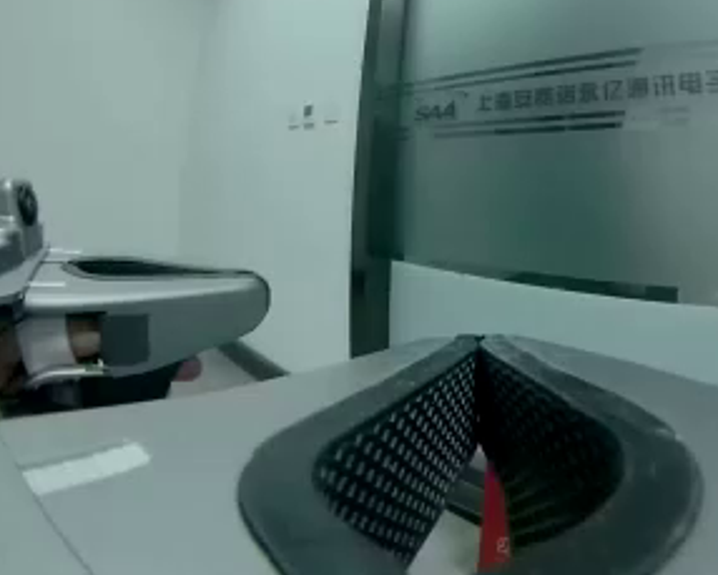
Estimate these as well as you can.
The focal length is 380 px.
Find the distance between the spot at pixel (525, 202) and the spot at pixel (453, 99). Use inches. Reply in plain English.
The spot at pixel (453, 99) lies at a distance from the spot at pixel (525, 202) of about 17.2 inches.

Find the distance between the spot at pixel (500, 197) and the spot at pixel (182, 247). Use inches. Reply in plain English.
The spot at pixel (182, 247) lies at a distance from the spot at pixel (500, 197) of about 102.7 inches.

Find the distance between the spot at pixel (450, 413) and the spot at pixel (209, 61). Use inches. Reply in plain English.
The spot at pixel (209, 61) lies at a distance from the spot at pixel (450, 413) of about 123.6 inches.

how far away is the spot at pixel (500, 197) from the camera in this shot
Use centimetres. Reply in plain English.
The distance from the camera to the spot at pixel (500, 197) is 104.1 centimetres.

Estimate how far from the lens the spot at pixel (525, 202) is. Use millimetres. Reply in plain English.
The spot at pixel (525, 202) lies at roughly 983 millimetres from the camera.

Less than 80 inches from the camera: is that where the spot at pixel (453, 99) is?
yes

